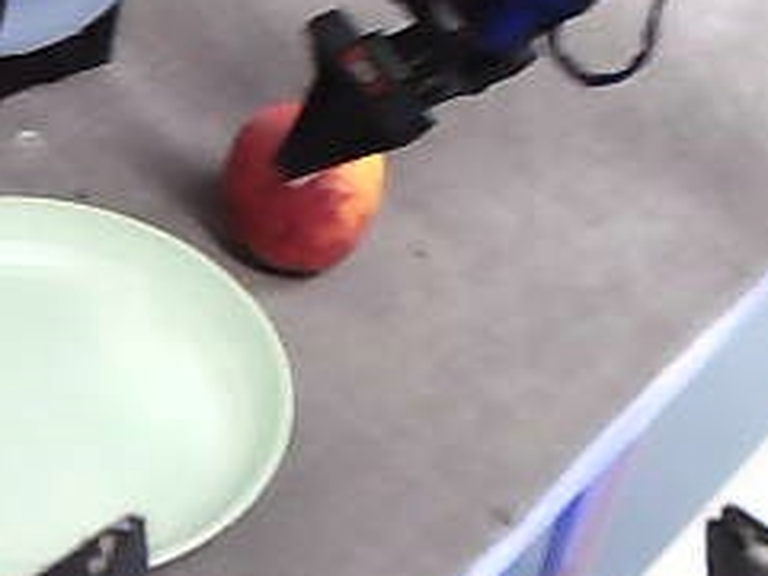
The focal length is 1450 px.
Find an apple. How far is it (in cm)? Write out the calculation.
Location: (296, 225)
Edges: (229, 154), (362, 236)
Span in the image = sqrt((362 - 229)^2 + (236 - 154)^2) = 156 px
Physical span: about 7.1 cm
Depth = focal length * physical span / span in the image = 1450 * 7.1 / 156 = 66.0 cm
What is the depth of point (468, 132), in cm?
80.4
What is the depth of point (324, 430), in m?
0.61
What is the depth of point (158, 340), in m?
0.61
